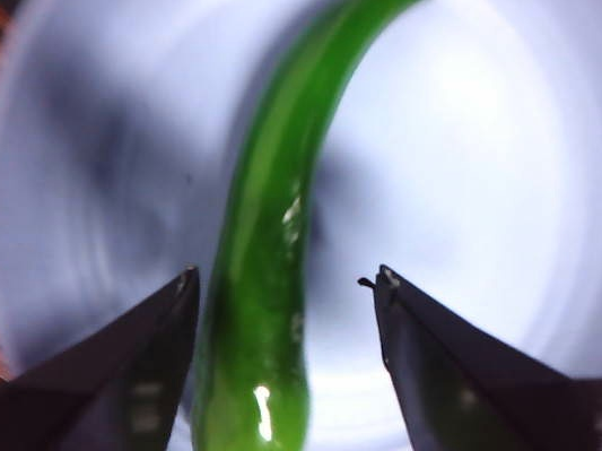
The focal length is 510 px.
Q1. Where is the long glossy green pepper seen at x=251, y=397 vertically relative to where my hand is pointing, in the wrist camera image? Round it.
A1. down 0.03 m

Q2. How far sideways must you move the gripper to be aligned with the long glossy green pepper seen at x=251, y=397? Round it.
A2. left 0.01 m

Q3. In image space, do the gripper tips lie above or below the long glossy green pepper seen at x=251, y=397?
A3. above

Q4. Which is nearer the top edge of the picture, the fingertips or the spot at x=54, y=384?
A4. the fingertips

